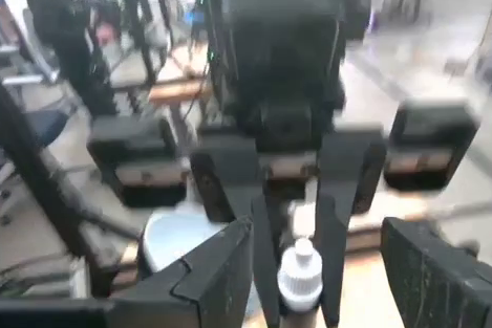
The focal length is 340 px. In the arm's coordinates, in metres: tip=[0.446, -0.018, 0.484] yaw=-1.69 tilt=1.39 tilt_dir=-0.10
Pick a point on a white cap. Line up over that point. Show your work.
White cap: pixel (300, 272)
Where the gripper would land: (322, 286)
Offset right in the picture ≈ -0.007 m
Offset up in the picture ≈ 0.003 m
Picture right, in the arm's axes = (cos(yaw), sin(yaw)) = (cos(-1.69), sin(-1.69)) = (-0.119, -0.993)
Picture up, in the arm's axes = (-sin(yaw), cos(yaw)) = (0.993, -0.119)
Move = offset right * picture right + offset up * picture up = -0.007 * (-0.119, -0.993) + 0.003 * (0.993, -0.119) = (0.004, 0.007) m
Goal = tip + move = (0.446, -0.018) + (0.004, 0.007) = (0.450, -0.011) m
Length of the move = sqrt(0.004^2 + 0.007^2) = 0.008 m
Lined up already (within 0.02 m)? 0.008 < 0.02, so yes
